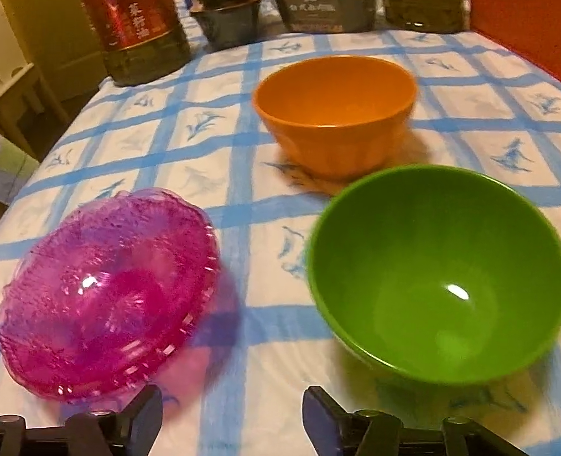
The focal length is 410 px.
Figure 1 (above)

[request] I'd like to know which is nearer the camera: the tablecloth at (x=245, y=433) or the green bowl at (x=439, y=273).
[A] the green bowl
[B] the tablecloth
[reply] [B]
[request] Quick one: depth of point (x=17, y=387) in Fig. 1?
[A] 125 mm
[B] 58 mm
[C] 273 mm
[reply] [C]
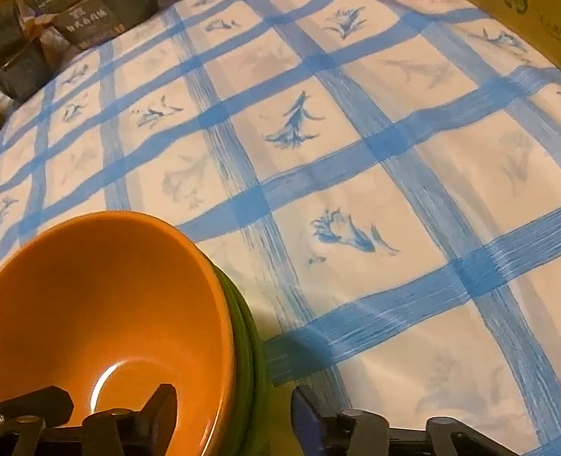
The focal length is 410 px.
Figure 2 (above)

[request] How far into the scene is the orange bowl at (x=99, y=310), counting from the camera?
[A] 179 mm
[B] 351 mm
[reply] [A]
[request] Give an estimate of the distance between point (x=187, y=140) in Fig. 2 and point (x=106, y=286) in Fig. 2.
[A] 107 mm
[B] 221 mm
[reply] [B]
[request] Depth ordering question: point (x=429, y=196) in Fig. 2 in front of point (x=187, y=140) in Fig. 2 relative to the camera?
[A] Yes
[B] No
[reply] [A]
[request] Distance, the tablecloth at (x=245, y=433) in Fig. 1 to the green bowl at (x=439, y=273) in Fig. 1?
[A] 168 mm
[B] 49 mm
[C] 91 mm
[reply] [A]
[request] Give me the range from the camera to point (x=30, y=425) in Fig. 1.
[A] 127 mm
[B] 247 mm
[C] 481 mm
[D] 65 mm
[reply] [B]
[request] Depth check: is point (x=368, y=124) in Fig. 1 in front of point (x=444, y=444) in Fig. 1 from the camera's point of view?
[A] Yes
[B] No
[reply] [B]
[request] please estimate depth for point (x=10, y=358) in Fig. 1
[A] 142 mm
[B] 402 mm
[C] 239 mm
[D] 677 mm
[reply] [C]
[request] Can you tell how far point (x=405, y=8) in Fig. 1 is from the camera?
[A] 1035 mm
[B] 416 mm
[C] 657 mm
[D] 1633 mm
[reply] [C]
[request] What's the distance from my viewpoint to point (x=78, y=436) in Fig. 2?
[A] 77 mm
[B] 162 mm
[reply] [A]
